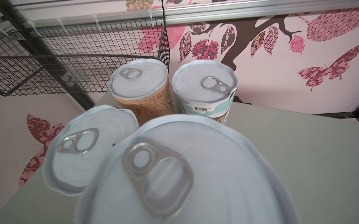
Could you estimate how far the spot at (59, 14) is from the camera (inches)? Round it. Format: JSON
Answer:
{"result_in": 12}
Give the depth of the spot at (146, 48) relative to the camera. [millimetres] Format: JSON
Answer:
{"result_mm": 385}
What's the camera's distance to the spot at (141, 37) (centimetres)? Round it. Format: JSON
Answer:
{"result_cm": 36}
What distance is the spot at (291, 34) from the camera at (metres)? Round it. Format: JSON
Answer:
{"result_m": 0.37}
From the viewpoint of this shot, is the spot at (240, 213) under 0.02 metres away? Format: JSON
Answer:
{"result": false}
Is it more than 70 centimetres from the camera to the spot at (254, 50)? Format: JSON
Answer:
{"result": false}
